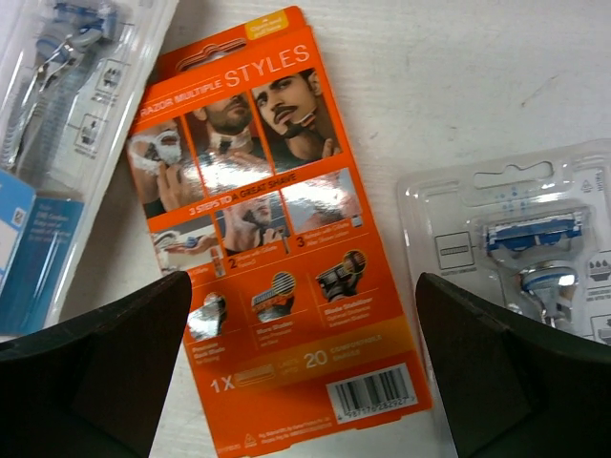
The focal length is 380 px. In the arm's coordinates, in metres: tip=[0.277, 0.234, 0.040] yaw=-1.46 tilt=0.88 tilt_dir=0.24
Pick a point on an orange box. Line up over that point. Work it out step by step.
Orange box: pixel (302, 353)
Spot straight below the gripper: (300, 271)
Gap right in the image ~ 0.000 m
Gap up in the image ~ -0.035 m
Image right, in the arm's axes = (cos(yaw), sin(yaw)) = (cos(-1.46), sin(-1.46)) = (0.111, -0.994)
Image up, in the arm's axes = (-sin(yaw), cos(yaw)) = (0.994, 0.111)
Move = gap right * image right + gap up * image up = 0.000 * (0.111, -0.994) + (-0.035) * (0.994, 0.111) = (-0.035, -0.004) m
Target = tip + move = (0.277, 0.234) + (-0.035, -0.004) = (0.242, 0.230) m
Distance to move = sqrt((-0.035)**2 + (-0.004)**2) = 0.035 m
Lined up before moving (within 0.02 m)? 0.035 >= 0.02, so no
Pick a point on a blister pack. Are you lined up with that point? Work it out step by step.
Blister pack: pixel (512, 229)
Spot straight below the gripper: (300, 271)
Gap right in the image ~ 0.094 m
Gap up in the image ~ 0.019 m
Image right, in the arm's axes = (cos(yaw), sin(yaw)) = (cos(-1.46), sin(-1.46)) = (0.111, -0.994)
Image up, in the arm's axes = (-sin(yaw), cos(yaw)) = (0.994, 0.111)
Move = gap right * image right + gap up * image up = 0.094 * (0.111, -0.994) + 0.019 * (0.994, 0.111) = (0.029, -0.091) m
Target = tip + move = (0.277, 0.234) + (0.029, -0.091) = (0.306, 0.143) m
Distance to move = sqrt(0.029**2 + (-0.091)**2) = 0.096 m
Lined up (within 0.02 m)? 0.096 >= 0.02, so no
